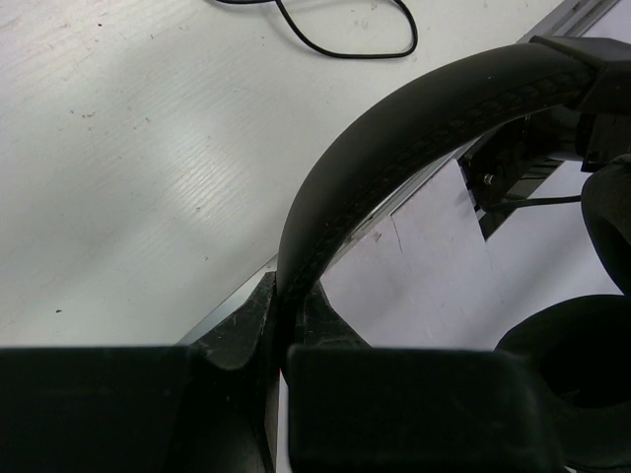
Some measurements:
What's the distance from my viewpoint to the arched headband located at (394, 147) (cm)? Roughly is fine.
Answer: 9 centimetres
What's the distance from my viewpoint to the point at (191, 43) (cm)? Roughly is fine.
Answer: 24 centimetres
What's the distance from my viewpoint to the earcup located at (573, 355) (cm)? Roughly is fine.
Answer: 17 centimetres
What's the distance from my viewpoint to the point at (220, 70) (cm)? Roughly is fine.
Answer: 26 centimetres
